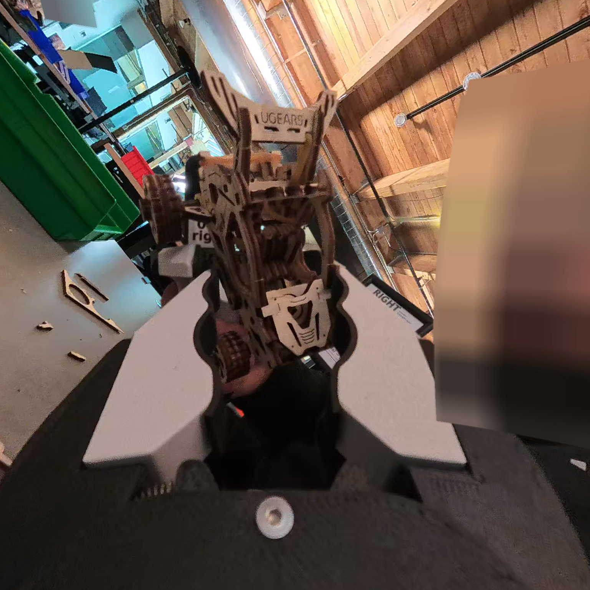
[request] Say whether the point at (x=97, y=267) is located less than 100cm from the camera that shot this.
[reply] yes
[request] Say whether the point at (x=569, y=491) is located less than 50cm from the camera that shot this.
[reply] yes
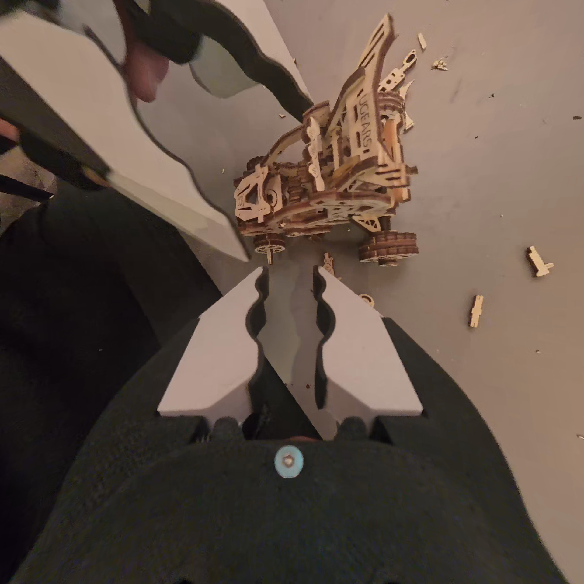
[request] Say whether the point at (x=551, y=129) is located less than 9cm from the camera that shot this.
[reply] no
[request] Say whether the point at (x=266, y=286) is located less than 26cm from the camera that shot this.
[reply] yes
